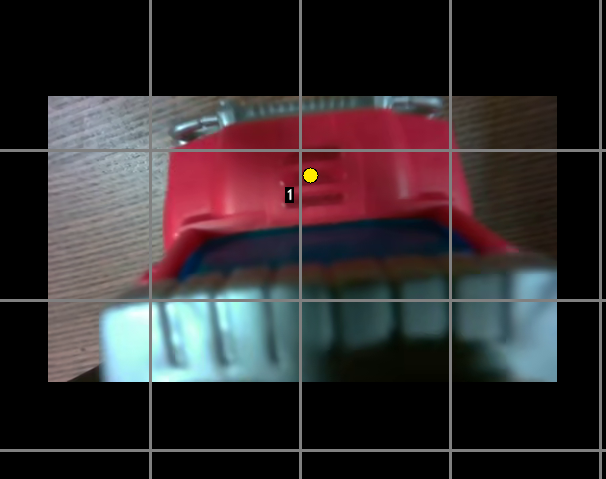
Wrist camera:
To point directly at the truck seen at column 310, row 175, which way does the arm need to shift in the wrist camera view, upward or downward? up
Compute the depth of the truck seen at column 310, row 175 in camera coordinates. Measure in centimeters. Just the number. 4.4
